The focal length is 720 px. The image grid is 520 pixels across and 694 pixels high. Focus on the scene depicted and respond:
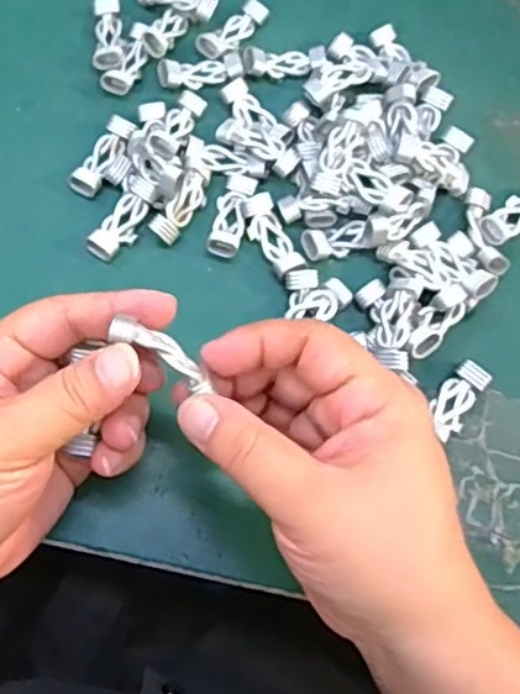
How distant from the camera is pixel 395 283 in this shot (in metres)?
0.341

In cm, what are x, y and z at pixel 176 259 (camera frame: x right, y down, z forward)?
(-4.1, -4.3, 34.4)

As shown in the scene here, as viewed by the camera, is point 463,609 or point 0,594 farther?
point 0,594

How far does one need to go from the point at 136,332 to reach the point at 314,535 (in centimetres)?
8.7

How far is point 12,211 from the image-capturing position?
33.9 centimetres

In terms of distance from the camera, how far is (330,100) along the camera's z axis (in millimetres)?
367

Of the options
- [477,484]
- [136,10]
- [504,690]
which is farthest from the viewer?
[136,10]

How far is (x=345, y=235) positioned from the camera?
1.174 feet

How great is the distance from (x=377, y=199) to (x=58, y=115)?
0.167m

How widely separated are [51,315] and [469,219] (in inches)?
8.42

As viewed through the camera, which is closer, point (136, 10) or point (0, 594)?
point (0, 594)

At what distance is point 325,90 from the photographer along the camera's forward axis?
0.364 metres

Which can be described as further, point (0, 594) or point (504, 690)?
point (0, 594)

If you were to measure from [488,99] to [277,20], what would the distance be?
4.76 inches

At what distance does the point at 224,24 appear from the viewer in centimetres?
38.5

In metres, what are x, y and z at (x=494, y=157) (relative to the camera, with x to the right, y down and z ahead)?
(0.120, -0.099, 0.386)

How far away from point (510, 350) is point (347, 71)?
0.160 m

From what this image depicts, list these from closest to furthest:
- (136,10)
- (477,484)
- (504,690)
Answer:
(504,690) → (477,484) → (136,10)

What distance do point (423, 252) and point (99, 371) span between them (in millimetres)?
180

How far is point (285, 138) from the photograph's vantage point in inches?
14.20

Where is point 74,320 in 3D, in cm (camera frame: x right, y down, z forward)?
(-6.7, -1.0, 25.2)

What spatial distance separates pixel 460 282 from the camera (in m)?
0.342

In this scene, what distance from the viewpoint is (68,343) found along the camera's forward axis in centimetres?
25.4
